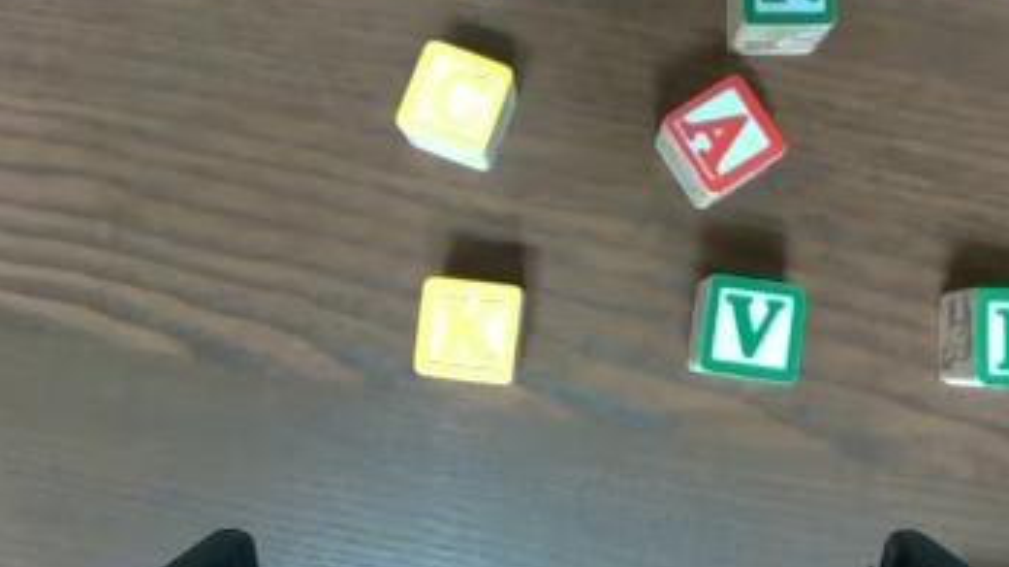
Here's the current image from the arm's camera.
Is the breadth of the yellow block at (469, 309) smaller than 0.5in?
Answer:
No.
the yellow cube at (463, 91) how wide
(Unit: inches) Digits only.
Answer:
1.3
